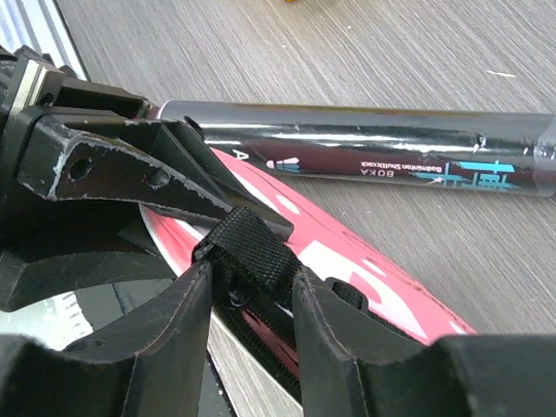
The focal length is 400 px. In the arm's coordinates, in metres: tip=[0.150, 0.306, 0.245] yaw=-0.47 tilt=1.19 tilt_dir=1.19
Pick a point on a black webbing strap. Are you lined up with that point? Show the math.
Black webbing strap: at (252, 262)
Going straight down, the gripper lands at: (250, 273)
Error right in the image ≈ 0.003 m
Error up in the image ≈ 0.003 m
Image right, in the arm's axes = (cos(yaw), sin(yaw)) = (cos(-0.47), sin(-0.47)) = (0.892, -0.453)
Image up, in the arm's axes = (-sin(yaw), cos(yaw)) = (0.453, 0.892)
Move = error right * image right + error up * image up = 0.003 * (0.892, -0.453) + 0.003 * (0.453, 0.892) = (0.004, 0.001) m
Target = tip + move = (0.150, 0.306) + (0.004, 0.001) = (0.154, 0.307) m
Distance to move = sqrt(0.004^2 + 0.001^2) = 0.004 m
Lined up (within 0.02 m)? 0.004 < 0.02, so yes
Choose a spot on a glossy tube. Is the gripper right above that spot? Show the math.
Glossy tube: at (525, 153)
Going straight down, the gripper lands at: (250, 273)
Error right in the image ≈ 0.170 m
Error up in the image ≈ 0.114 m
Image right, in the arm's axes = (cos(yaw), sin(yaw)) = (cos(-0.47), sin(-0.47)) = (0.892, -0.453)
Image up, in the arm's axes = (-sin(yaw), cos(yaw)) = (0.453, 0.892)
Move = error right * image right + error up * image up = 0.170 * (0.892, -0.453) + 0.114 * (0.453, 0.892) = (0.203, 0.025) m
Target = tip + move = (0.150, 0.306) + (0.203, 0.025) = (0.353, 0.331) m
Distance to move = sqrt(0.203^2 + 0.025^2) = 0.205 m
Lined up (within 0.02 m)? 0.205 >= 0.02, so no
